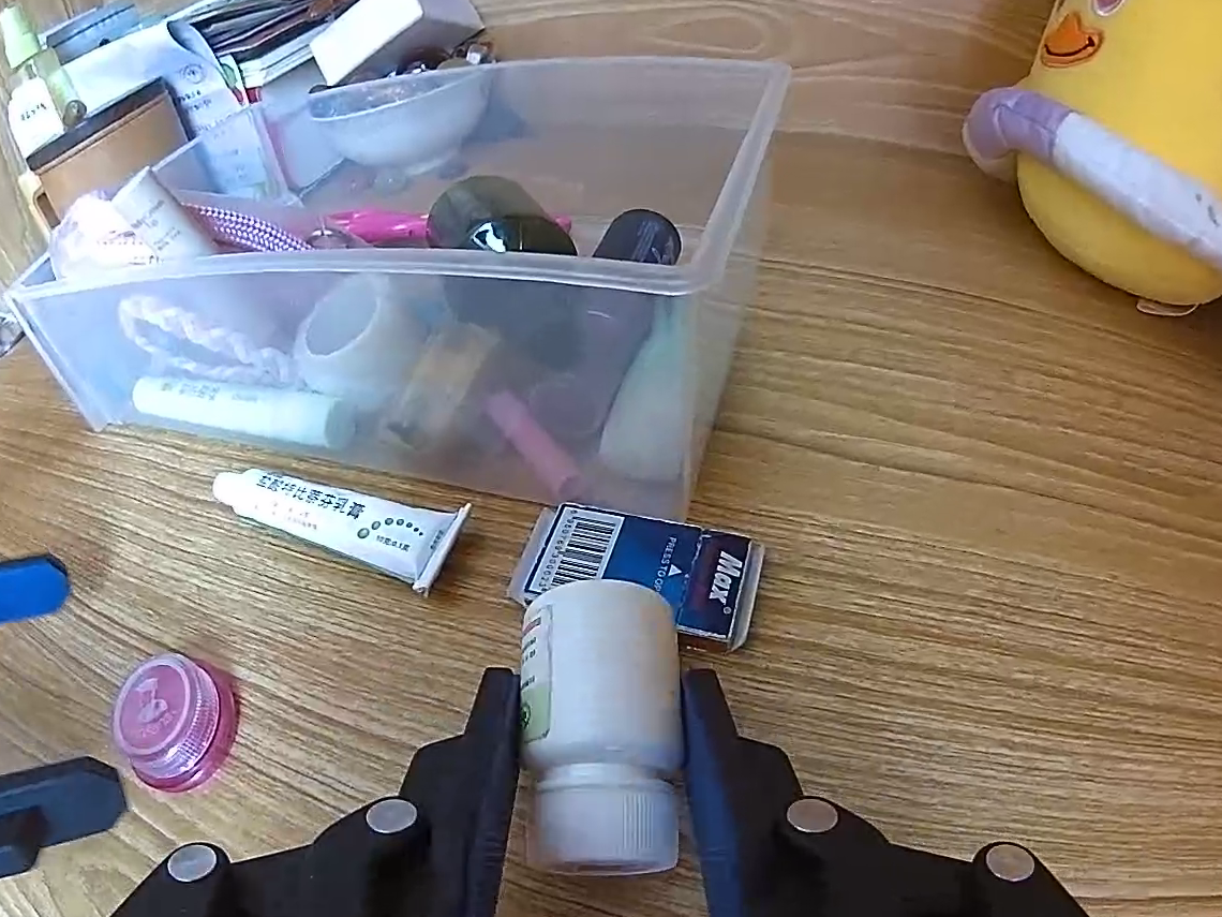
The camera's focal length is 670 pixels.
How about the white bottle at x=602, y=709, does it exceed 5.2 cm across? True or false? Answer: false
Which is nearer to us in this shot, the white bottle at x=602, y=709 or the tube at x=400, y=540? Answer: white bottle
